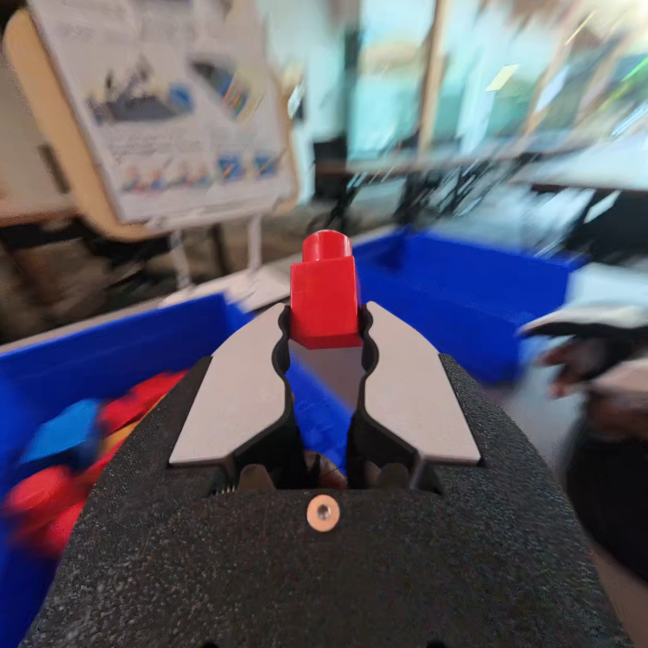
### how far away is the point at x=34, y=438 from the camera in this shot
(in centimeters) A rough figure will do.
Somewhere near 24 cm.

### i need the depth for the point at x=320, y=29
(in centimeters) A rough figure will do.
Roughly 436 cm from the viewpoint.

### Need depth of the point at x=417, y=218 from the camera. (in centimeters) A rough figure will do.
Around 377 cm.

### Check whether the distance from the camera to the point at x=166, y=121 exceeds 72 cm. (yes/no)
no

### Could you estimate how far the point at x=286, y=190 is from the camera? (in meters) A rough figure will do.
Roughly 0.50 m.

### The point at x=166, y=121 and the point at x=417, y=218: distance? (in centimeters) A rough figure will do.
Roughly 391 cm.

